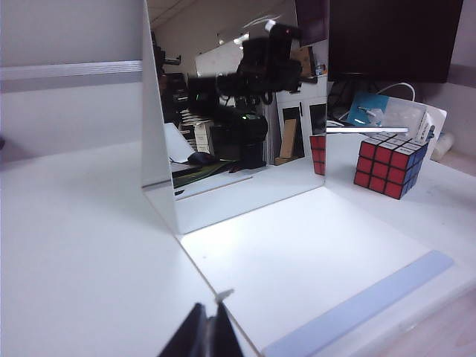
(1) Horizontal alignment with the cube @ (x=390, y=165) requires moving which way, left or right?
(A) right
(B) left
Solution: A
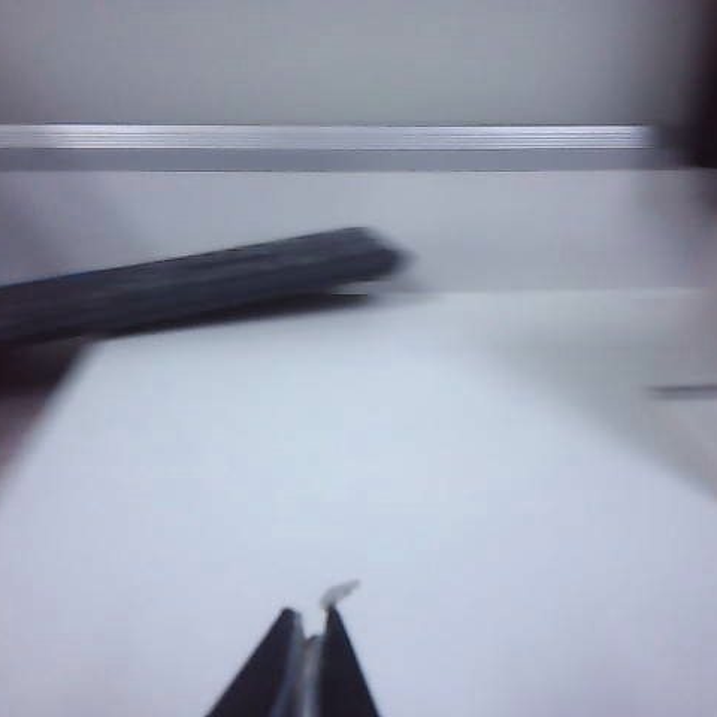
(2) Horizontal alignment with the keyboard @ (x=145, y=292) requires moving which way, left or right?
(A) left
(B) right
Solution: A
